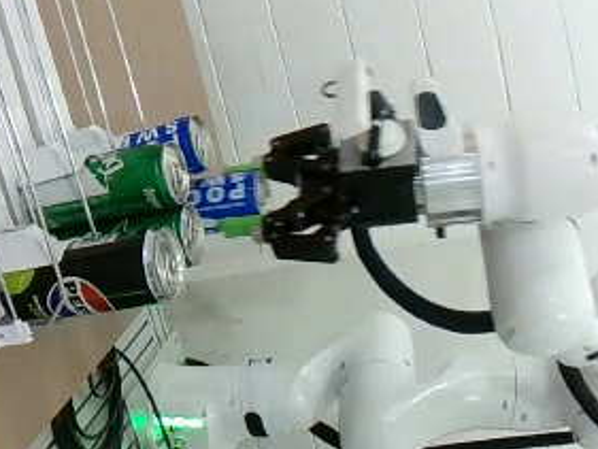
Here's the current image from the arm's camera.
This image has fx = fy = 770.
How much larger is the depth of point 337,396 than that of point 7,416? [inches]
Roughly 19.6 in.
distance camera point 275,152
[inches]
I'd estimate 27.5 in.
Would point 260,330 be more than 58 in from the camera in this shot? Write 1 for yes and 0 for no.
1
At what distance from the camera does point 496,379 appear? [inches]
38.3 in or so.
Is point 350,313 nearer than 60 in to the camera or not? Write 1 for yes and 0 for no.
0
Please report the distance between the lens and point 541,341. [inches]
I'd estimate 27.1 in.
